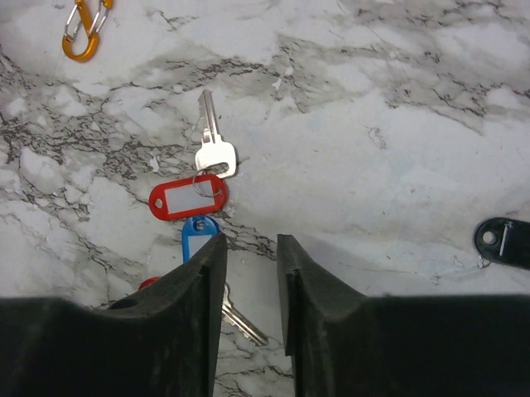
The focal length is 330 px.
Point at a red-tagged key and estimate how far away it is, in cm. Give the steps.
Pixel: (174, 200)
Edge pixels: (184, 179), (192, 216)
Span in pixels = √((192 - 184)² + (216 - 179)²) = 38 px
Physical span ≈ 2.2 cm
Distance from the camera = focal length × physical span / span in pixels = 330 × 2.2 / 38 = 19.1 cm
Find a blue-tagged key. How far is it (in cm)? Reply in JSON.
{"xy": [201, 227], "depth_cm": 18.7}
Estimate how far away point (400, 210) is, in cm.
16.5
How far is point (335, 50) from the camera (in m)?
0.174
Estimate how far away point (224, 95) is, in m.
0.187
